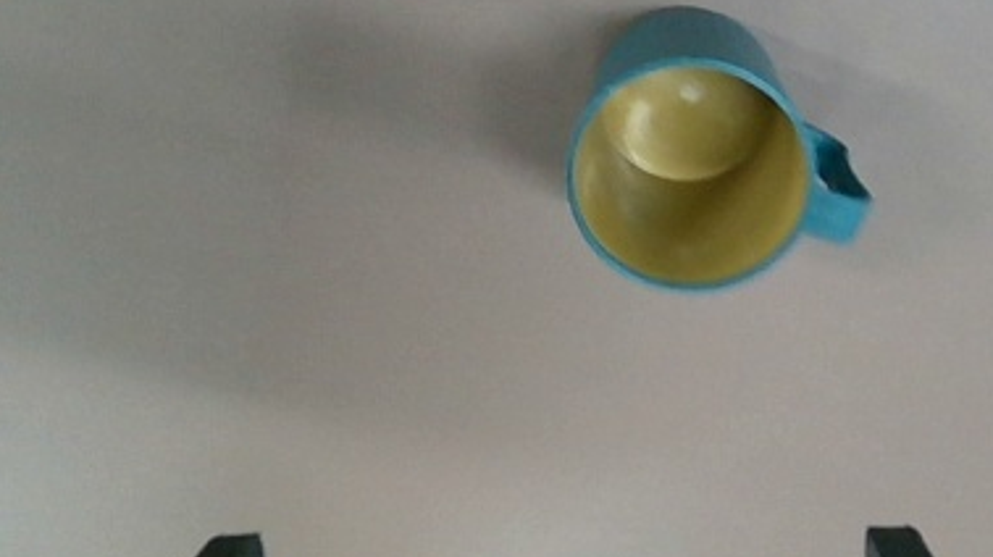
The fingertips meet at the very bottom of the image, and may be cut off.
Operator: What's the along-axis gap between the gripper tips and the cup at 694,190 (cm)?
Robot: Looks like 25 cm.
Operator: From the wrist cam's point of view, where is the cup at 694,190 relative to the gripper's aim, horizontally and vertically (cm)?
Robot: 4 cm right and 3 cm up, roughly.
